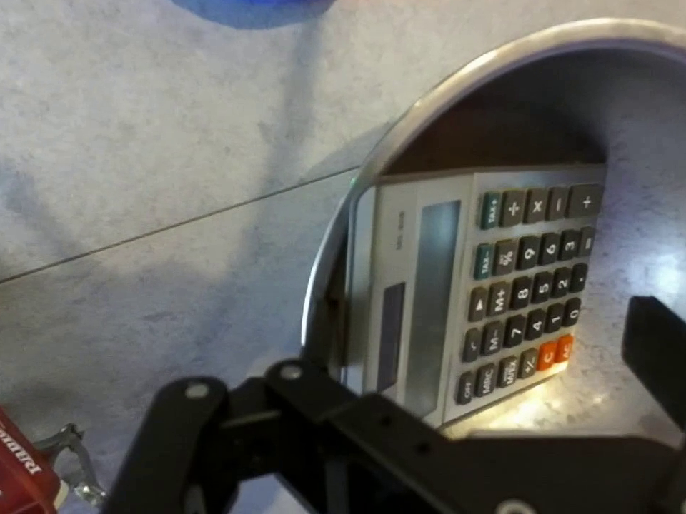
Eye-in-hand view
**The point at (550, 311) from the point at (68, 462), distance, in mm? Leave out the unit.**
220

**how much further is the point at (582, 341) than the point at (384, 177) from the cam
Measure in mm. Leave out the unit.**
96

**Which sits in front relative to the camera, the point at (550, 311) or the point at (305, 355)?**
point at (305, 355)

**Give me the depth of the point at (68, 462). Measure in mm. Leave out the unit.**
236

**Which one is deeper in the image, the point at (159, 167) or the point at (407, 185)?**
point at (159, 167)

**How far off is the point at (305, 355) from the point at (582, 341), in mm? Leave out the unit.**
174

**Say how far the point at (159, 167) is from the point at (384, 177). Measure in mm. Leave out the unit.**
101

